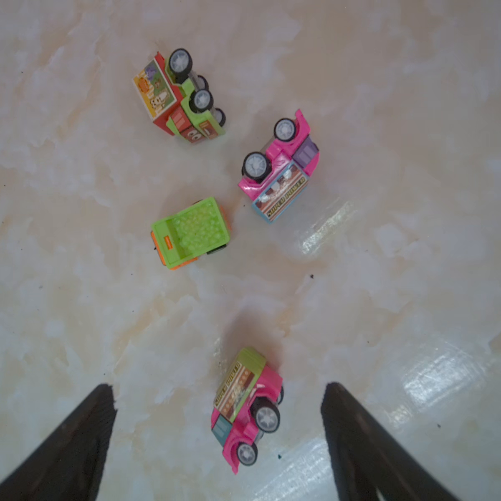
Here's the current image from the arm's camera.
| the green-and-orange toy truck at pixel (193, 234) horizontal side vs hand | left |
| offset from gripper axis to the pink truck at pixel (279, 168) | right: 3 cm / up: 5 cm |
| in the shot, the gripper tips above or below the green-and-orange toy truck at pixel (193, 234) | below |
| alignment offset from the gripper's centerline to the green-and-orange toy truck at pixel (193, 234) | left: 1 cm / up: 2 cm |
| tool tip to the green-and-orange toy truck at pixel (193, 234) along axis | 7 cm |
